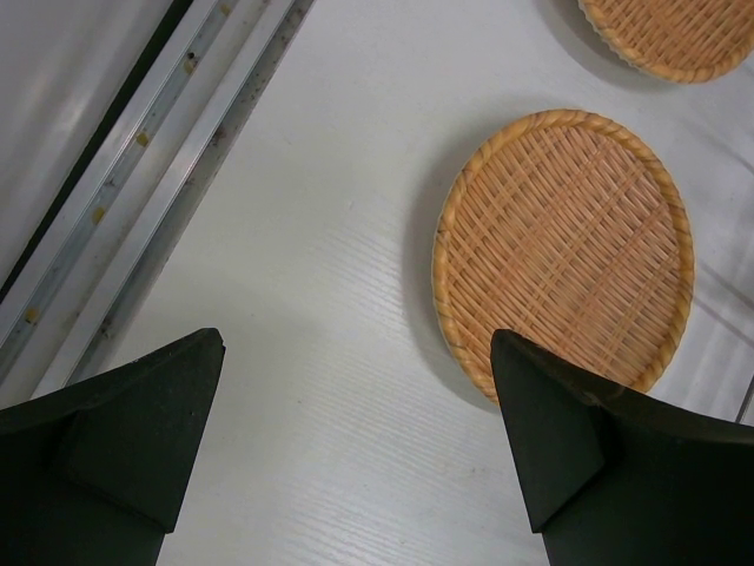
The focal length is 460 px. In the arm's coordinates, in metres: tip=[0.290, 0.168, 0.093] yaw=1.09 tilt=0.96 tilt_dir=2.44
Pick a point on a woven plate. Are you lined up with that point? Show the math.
Woven plate: pixel (563, 248)
Going straight down, the gripper lands at: (317, 327)
Offset right in the picture ~ 0.139 m
Offset up in the picture ~ 0.043 m
Picture right, in the arm's axes = (cos(yaw), sin(yaw)) = (cos(1.09), sin(1.09)) = (0.462, 0.887)
Picture up, in the arm's axes = (-sin(yaw), cos(yaw)) = (-0.887, 0.462)
Move = offset right * picture right + offset up * picture up = 0.139 * (0.462, 0.887) + 0.043 * (-0.887, 0.462) = (0.026, 0.143) m
New position = tip + move = (0.290, 0.168) + (0.026, 0.143) = (0.316, 0.311) m
Length of the move = sqrt(0.026**2 + 0.143**2) = 0.145 m
Lined up (within 0.02 m)? 0.145 >= 0.02, so no
